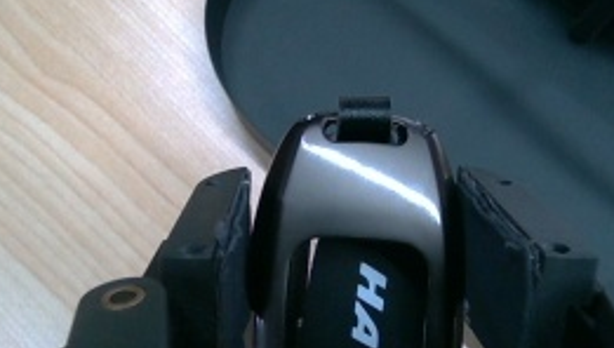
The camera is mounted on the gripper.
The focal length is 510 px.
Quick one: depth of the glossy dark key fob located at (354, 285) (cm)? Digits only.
8.2
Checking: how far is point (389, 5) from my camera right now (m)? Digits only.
0.253
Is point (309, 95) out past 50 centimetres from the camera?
no
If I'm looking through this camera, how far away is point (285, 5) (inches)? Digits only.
10.1
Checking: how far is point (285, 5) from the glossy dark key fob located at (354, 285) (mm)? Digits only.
202
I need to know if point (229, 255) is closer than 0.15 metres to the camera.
yes
